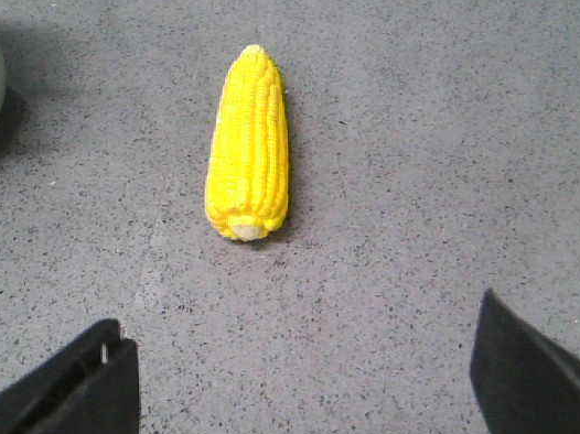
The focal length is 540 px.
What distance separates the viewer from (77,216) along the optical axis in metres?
0.364

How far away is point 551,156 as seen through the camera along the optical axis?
0.387 metres

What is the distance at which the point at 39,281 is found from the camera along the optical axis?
1.093 feet

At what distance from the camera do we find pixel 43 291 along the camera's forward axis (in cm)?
32.9

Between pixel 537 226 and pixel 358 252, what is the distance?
4.59 inches

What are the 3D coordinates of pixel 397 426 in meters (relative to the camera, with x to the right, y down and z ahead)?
(0.054, 0.105, 0.276)

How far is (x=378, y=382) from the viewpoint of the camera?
0.289m

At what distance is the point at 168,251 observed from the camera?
1.132ft

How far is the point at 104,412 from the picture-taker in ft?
0.327

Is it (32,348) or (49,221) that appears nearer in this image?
(32,348)

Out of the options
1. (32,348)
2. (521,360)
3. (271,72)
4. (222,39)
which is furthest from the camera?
(222,39)

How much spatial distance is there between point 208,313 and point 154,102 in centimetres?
19.8

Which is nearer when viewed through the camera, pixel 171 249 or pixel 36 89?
pixel 171 249

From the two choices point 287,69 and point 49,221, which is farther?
point 287,69

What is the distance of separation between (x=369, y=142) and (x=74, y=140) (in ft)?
0.726

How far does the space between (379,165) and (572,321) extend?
15.5cm

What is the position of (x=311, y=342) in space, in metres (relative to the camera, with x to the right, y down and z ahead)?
(0.012, 0.070, 0.304)

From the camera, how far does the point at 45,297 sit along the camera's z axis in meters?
0.326

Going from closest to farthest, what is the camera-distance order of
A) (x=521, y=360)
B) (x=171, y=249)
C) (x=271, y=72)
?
(x=521, y=360) → (x=171, y=249) → (x=271, y=72)

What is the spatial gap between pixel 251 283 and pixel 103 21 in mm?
324

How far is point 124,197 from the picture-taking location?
1.226 ft

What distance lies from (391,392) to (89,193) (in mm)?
237

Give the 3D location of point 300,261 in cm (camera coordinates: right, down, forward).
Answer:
(0.7, 2.8, 33.8)
